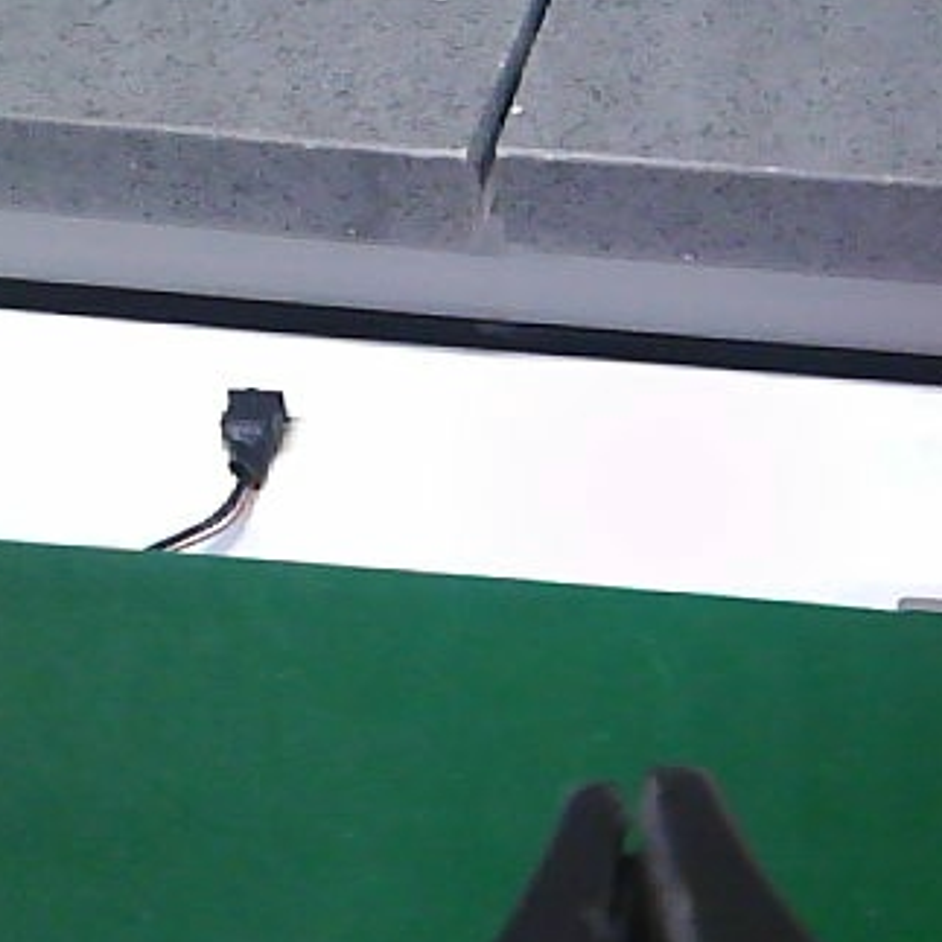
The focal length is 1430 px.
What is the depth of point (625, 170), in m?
0.49
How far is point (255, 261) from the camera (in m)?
0.56
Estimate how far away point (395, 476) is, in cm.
51.8
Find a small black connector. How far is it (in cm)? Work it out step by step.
Pixel: (255, 424)
Opposite edges: (255, 389), (255, 488)
Apparent span = 488 - 389 = 99 px
True span: about 3.8 cm
Distance from the camera = focal length * true span / apparent span = 1430 * 3.8 / 99 = 54.9 cm
